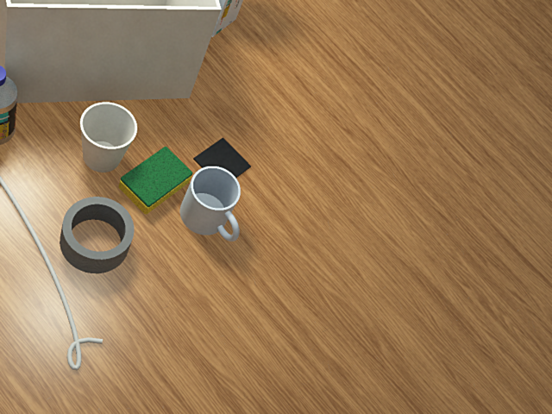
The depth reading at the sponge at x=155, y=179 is 124 cm.
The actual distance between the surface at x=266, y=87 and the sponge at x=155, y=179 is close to 31 cm.
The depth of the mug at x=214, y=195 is 129 cm.
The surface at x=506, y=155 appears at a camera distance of 154 cm.
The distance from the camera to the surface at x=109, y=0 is 140 cm.
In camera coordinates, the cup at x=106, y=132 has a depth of 126 cm.
